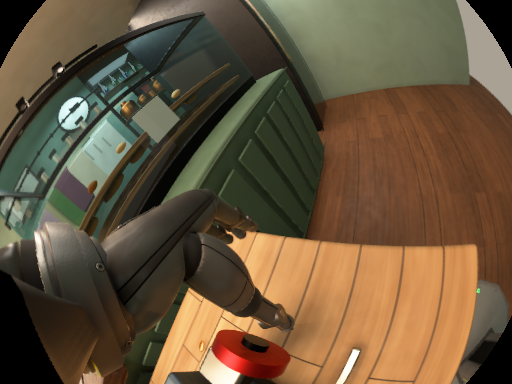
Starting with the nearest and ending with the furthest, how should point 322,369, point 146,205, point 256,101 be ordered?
point 322,369, point 146,205, point 256,101

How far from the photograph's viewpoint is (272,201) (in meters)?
0.869

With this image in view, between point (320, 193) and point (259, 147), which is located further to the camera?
point (320, 193)

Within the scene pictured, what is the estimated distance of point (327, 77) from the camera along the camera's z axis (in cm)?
196.7

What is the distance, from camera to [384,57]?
1.288 meters

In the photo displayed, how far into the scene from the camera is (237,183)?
65.8 centimetres

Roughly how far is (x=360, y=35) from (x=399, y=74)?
75.5 centimetres

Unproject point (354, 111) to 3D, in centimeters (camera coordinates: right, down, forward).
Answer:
(124.6, -101.8, 175.4)

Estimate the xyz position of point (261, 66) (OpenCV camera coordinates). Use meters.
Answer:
(0.057, -1.301, 1.447)

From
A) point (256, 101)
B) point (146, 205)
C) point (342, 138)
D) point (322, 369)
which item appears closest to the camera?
point (322, 369)

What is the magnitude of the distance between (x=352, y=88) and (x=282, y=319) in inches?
110.91

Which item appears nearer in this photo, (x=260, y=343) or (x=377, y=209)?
(x=260, y=343)

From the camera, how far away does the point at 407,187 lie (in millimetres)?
923

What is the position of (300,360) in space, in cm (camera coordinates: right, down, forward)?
(7.3, 27.5, 17.6)

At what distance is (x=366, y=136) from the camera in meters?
1.431

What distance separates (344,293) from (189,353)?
1.293 ft

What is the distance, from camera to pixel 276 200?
2.806 ft

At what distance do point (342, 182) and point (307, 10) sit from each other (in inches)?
86.69

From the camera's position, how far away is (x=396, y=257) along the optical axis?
0.647 ft

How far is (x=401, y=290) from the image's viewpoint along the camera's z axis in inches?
6.36

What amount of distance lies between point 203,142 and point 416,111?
2174mm

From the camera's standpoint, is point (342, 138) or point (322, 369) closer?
point (322, 369)

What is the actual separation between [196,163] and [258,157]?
0.896ft
